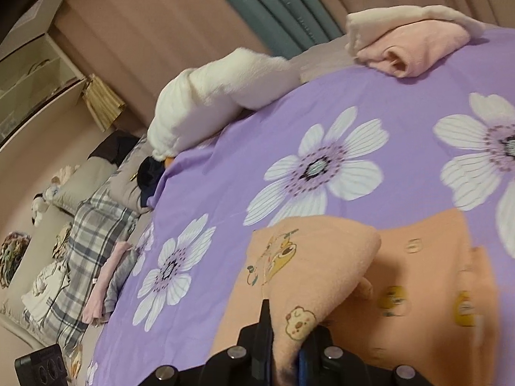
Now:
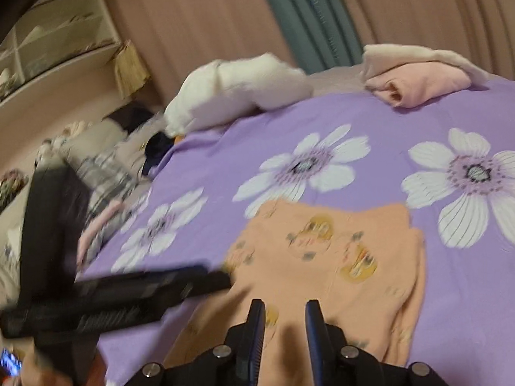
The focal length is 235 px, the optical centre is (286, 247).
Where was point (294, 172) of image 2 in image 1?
[307, 178]
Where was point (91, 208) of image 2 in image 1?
[98, 253]
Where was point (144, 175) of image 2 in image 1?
[143, 206]
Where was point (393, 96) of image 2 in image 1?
[395, 66]
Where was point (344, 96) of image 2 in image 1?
[337, 75]
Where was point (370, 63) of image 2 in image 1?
[357, 33]
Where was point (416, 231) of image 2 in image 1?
[488, 257]
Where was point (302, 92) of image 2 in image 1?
[290, 80]
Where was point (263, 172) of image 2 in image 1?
[270, 183]
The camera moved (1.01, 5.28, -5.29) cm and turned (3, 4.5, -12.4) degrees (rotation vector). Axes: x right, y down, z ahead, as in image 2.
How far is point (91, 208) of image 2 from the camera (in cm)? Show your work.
In image 1: (98, 253)
Lens distortion: too large to triangulate
Estimated depth ≈ 70.9 cm
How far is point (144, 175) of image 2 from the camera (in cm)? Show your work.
In image 1: (143, 206)
Lens distortion: too large to triangulate
Estimated depth ≈ 80.3 cm
